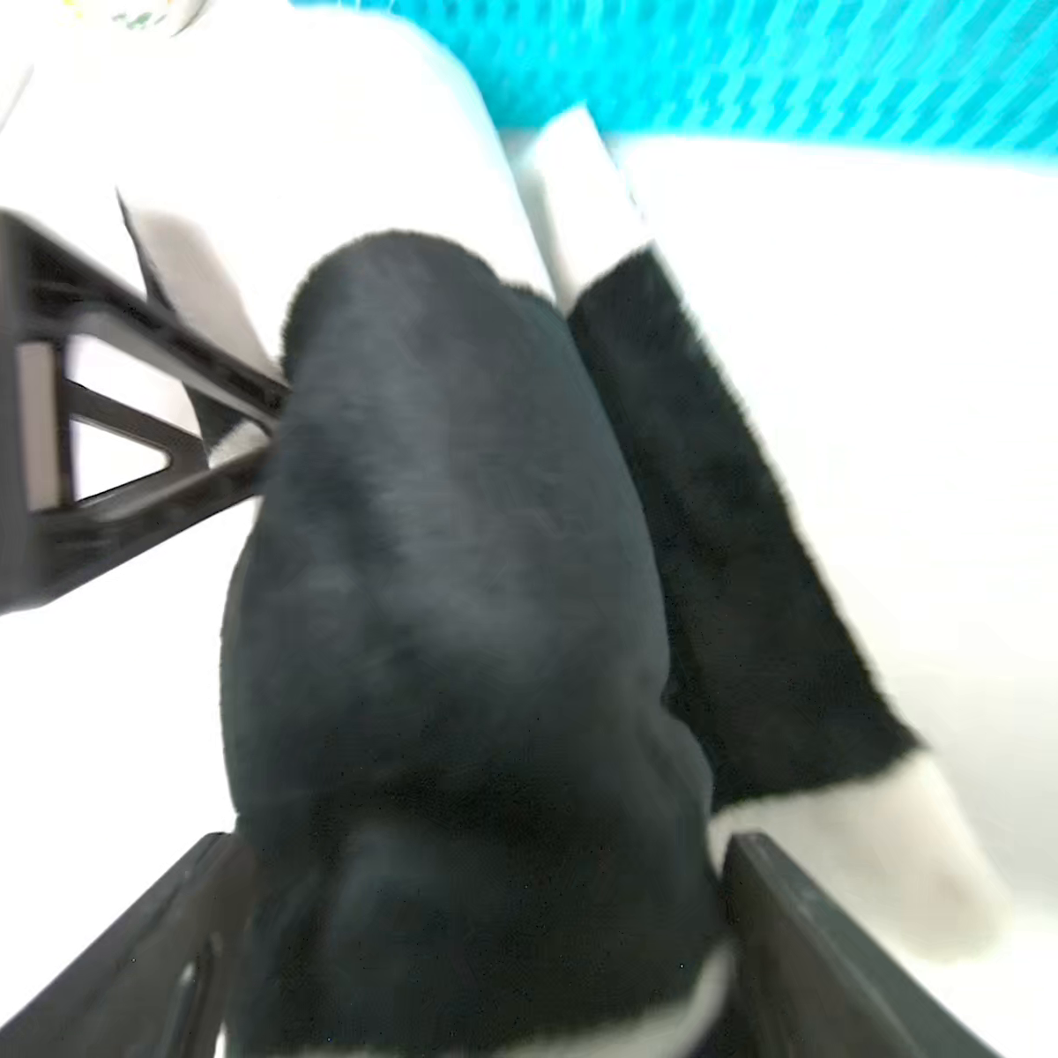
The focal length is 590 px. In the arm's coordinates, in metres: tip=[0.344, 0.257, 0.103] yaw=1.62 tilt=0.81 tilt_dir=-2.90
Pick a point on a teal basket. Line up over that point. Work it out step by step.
Teal basket: pixel (1039, 78)
Going straight down, the gripper lands at: (540, 805)
Gap right in the image ≈ 0.150 m
Gap up in the image ≈ 0.185 m
Image right, in the arm's axes = (cos(yaw), sin(yaw)) = (cos(1.62), sin(1.62)) = (-0.049, 0.999)
Image up, in the arm's axes = (-sin(yaw), cos(yaw)) = (-0.999, -0.049)
Move = gap right · image right + gap up · image up = 0.150 · (-0.049, 0.999) + 0.185 · (-0.999, -0.049) = (-0.192, 0.141) m
Target = tip + move = (0.344, 0.257) + (-0.192, 0.141) = (0.152, 0.398) m
Distance to move = √((-0.192)² + 0.141²) = 0.238 m
Already lined up (within 0.02 m)? 0.238 ≥ 0.02, so no
